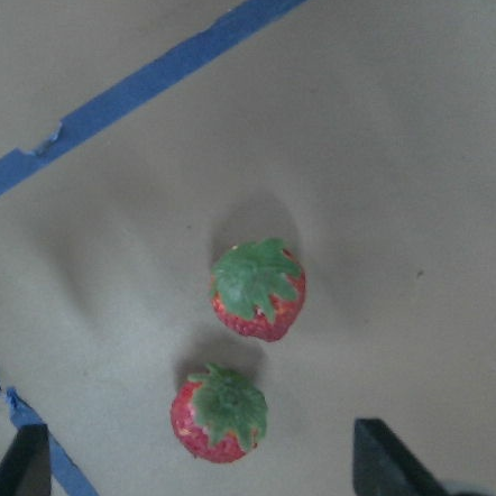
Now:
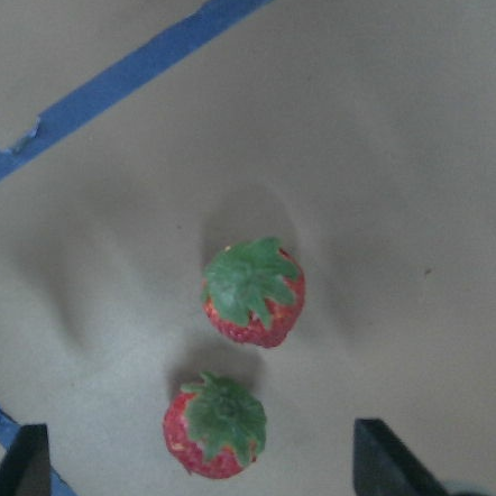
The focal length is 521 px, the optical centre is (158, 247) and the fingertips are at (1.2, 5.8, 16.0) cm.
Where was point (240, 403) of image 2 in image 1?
[243, 392]
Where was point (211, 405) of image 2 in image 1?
[217, 393]
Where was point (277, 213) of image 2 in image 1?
[282, 216]
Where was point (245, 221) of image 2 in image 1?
[251, 223]
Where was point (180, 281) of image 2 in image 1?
[188, 277]
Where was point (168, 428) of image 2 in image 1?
[176, 414]
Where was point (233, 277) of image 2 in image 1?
[240, 274]
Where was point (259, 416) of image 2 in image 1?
[261, 405]
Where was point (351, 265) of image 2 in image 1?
[349, 266]
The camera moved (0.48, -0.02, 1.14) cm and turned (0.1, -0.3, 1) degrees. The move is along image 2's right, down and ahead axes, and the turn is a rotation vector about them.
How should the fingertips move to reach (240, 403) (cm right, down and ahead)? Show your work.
In image 1: (243, 392)
Lens distortion: small
Without the rotation = (243, 392) rotated by (-0.1, 0.3, -1) degrees = (248, 392)
Shift in y = 392 - 403 = -11 px
Pixels from centre = 392 - 247 = 145 px
Depth = (focal length × move down - pixels from centre × move ahead) / shift = (521 × (-0.02) - 145 × 1.14) / (-11) = (-10.42 - 165.3) / (-11) = -175.72 / (-11) = 16.0 cm
Right of the camera = (x - centre x) × depth / focal length = (240 - 158) × 16.0 / 521 = 2.5 cm
Down from the camera = (y - centre y) × depth / focal length = (403 - 247) × 16.0 / 521 = 4.8 cm
From the fingertips = (right, down, depth) - fingertips = (2.5, 4.8, 16.0) - (1.2, 5.8, 16.0) = (1.3, -1.0, 0.0) cm
Between the fingers? maybe
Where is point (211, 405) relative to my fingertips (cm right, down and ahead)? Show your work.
In image 1: (217, 393)
Lens distortion: small, but the shift is too small to rely on once the turn is undone
Estimated depth ≈ 16.1 cm
Right of the camera = (x - centre x) × depth / focal length = (211 - 158) × 16.1 / 521 = 1.6 cm
Down from the camera = (y - centre y) × depth / focal length = (405 - 247) × 16.1 / 521 = 4.9 cm
From the fingertips = (right, down, depth) - fingertips = (1.6, 4.9, 16.1) - (1.2, 5.8, 16.0) = (0.4, -0.9, 0.1) cm
Between the fingers? yes
